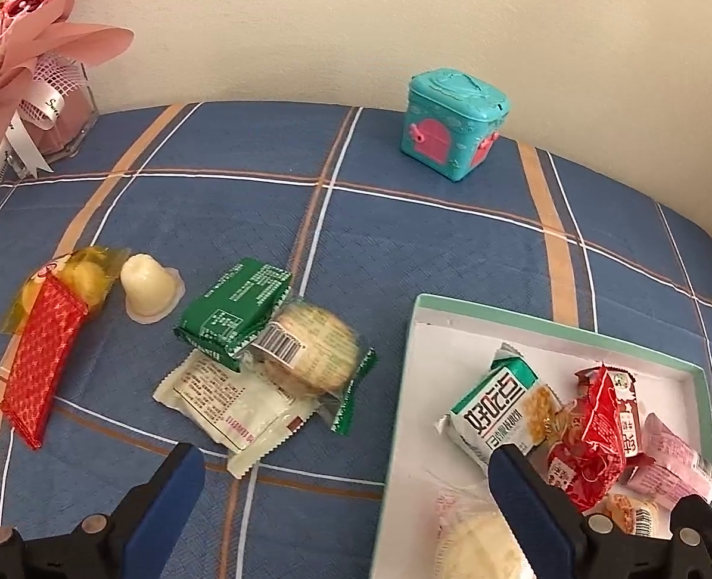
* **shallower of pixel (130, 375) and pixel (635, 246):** pixel (130, 375)
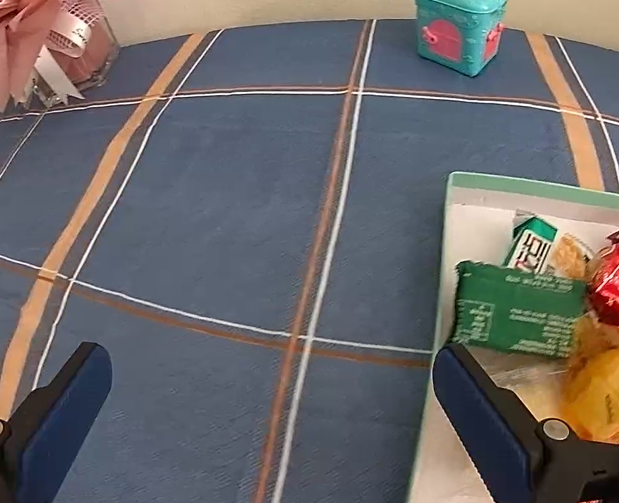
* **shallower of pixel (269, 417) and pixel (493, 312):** pixel (493, 312)
